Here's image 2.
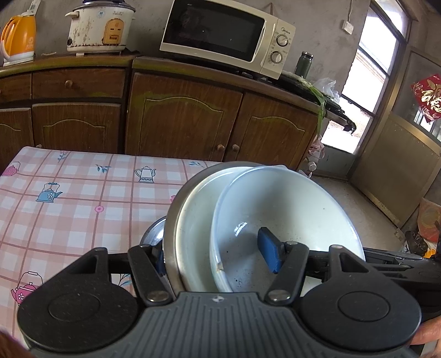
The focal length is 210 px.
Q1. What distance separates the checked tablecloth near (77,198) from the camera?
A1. Its depth is about 34.9 centimeters.

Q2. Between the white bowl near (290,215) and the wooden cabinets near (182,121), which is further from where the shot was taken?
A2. I'd go with the wooden cabinets.

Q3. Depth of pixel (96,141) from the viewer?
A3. Approximately 61.7 centimeters.

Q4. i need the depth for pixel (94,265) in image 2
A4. The depth is 7.5 centimeters.

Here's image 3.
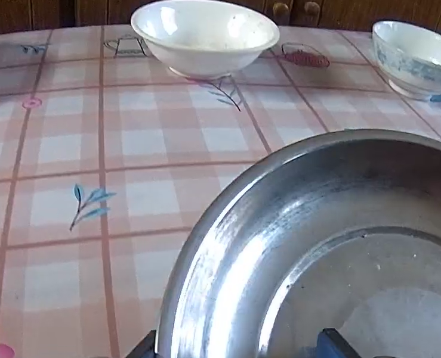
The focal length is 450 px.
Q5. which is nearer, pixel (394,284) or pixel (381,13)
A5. That's pixel (394,284).

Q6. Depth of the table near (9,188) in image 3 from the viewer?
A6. Depth: 30.0 centimeters.

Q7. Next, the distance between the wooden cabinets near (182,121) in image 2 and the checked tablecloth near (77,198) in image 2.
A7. Looks like 42.6 centimeters.

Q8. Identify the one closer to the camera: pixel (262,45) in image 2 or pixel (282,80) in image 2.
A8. Pixel (262,45) in image 2, by the look of it.

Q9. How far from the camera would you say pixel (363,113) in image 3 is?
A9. 44.0 centimeters, roughly.

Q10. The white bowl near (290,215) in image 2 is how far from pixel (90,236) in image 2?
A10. About 31.8 centimeters, straight-line.

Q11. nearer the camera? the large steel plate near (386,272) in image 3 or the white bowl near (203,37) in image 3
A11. Looks like the large steel plate.

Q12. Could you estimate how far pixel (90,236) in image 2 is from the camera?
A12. I'd estimate 29.9 centimeters.

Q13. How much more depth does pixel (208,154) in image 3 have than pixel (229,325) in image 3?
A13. Roughly 19.7 centimeters.

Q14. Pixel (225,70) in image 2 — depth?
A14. 66.8 centimeters, roughly.

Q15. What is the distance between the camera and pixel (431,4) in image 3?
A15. Its depth is about 77.7 centimeters.

